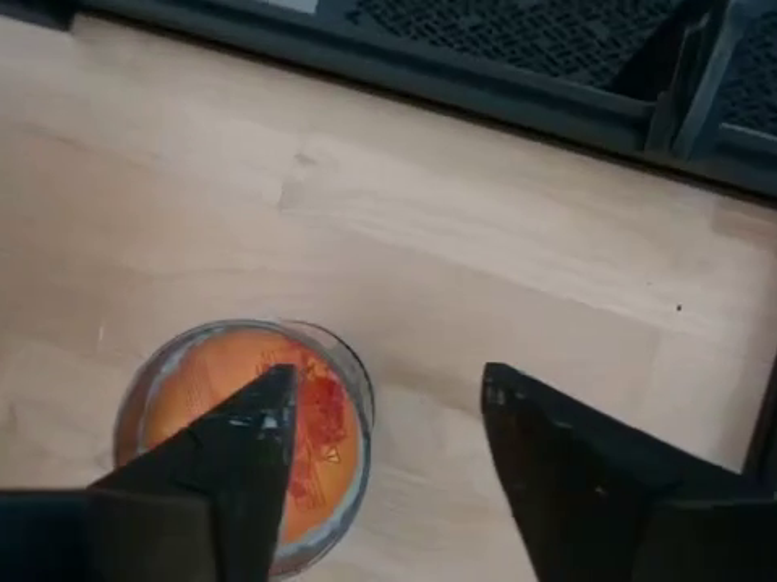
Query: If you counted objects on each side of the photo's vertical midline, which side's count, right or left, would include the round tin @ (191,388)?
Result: left
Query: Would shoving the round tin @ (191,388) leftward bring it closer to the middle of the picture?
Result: no
